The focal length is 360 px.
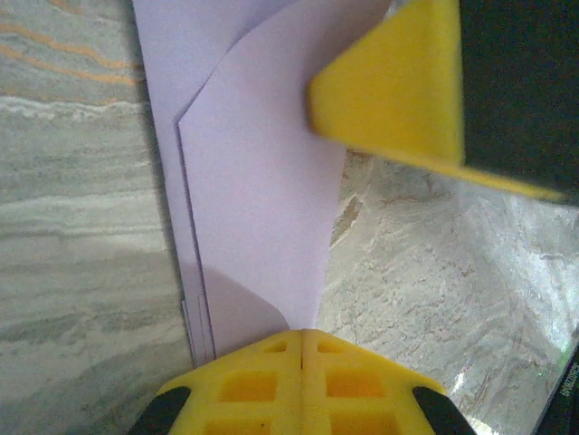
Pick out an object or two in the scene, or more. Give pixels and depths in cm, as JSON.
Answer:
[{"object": "paper", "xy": [253, 181], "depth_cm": 8.4}]

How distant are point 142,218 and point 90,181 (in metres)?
0.011

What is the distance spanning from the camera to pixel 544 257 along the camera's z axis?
23.8 centimetres

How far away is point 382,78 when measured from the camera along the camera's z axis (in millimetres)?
74

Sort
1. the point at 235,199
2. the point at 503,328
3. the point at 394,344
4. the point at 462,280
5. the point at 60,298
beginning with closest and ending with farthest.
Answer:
the point at 60,298
the point at 235,199
the point at 394,344
the point at 462,280
the point at 503,328

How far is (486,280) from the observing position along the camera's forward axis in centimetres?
17.7

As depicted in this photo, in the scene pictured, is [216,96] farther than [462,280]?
No

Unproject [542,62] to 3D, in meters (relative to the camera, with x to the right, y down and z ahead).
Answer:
(0.043, -0.027, 0.061)

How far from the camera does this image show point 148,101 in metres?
0.069

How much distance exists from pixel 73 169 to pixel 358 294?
0.279ft

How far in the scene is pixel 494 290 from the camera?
0.185 metres

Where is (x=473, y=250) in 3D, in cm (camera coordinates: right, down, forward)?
(8.4, 1.5, 16.6)

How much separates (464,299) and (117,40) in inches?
6.43

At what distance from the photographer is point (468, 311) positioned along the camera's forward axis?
0.543 ft

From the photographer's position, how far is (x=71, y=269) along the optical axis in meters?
0.062

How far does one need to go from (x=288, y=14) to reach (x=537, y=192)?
69 millimetres

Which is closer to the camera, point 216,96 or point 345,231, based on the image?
point 216,96

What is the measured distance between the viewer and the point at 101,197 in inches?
2.52
